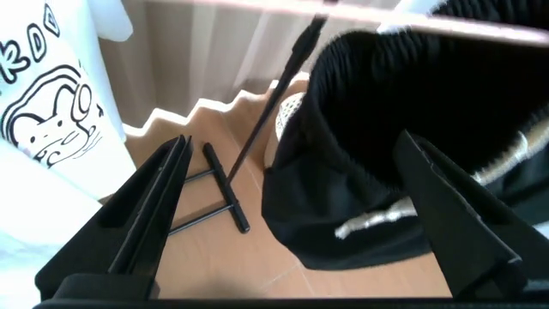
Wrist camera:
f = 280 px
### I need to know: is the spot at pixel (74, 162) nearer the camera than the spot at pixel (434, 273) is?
yes

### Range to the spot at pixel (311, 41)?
44.1 centimeters

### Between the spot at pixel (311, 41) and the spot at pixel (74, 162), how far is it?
42.3 centimeters

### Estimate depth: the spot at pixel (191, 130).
116.7 centimeters

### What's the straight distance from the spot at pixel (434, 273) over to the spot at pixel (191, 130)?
132.5 centimeters

